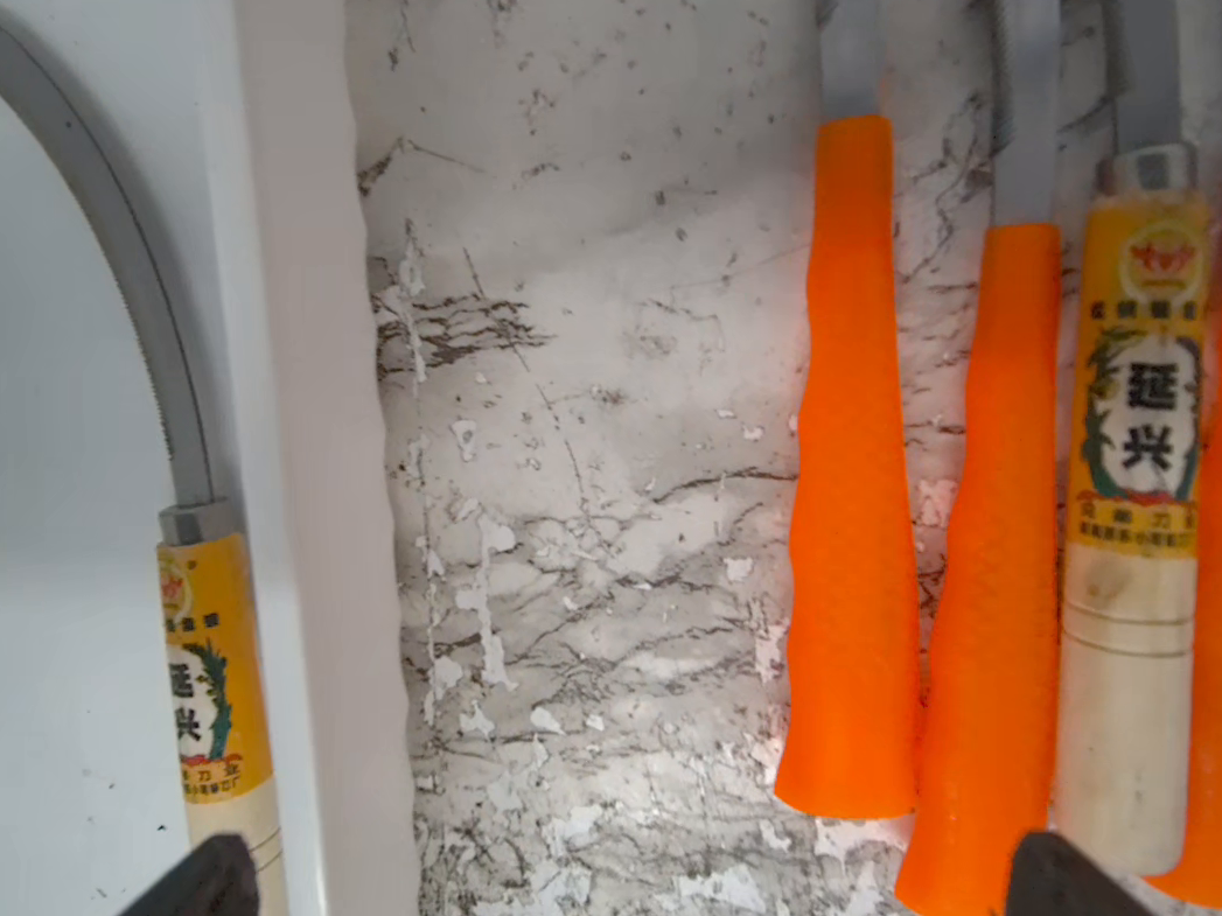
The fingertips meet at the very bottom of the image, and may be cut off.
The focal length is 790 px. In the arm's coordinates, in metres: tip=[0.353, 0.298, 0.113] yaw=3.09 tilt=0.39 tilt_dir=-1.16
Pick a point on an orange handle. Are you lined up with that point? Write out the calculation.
Orange handle: at (850, 658)
Spot straight below the gripper: (686, 606)
Error right in the image ≈ 0.037 m
Error up in the image ≈ -0.002 m
Image right, in the arm's axes = (cos(yaw), sin(yaw)) = (cos(3.09), sin(3.09)) = (-0.999, 0.052)
Image up, in the arm's axes = (-sin(yaw), cos(yaw)) = (-0.052, -0.999)
Move = error right * image right + error up * image up = 0.037 * (-0.999, 0.052) + (-0.002) * (-0.052, -0.999) = (-0.037, 0.004) m
Goal = tip + move = (0.353, 0.298) + (-0.037, 0.004) = (0.316, 0.302) m
Distance to move = sqrt((-0.037)^2 + 0.004^2) = 0.037 m
Lined up (within 0.02 m)? 0.037 >= 0.02, so no
